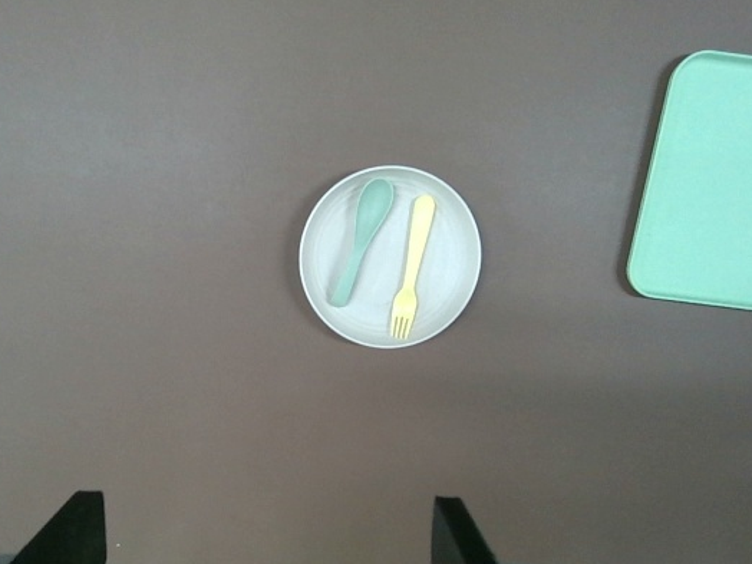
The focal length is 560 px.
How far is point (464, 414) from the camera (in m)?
0.66
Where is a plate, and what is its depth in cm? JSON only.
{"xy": [451, 261], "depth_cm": 62.9}
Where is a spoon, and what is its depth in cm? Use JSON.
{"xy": [375, 203], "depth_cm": 60.7}
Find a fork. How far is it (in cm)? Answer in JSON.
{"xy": [422, 211], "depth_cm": 61.4}
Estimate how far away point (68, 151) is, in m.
0.60
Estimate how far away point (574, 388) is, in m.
0.66
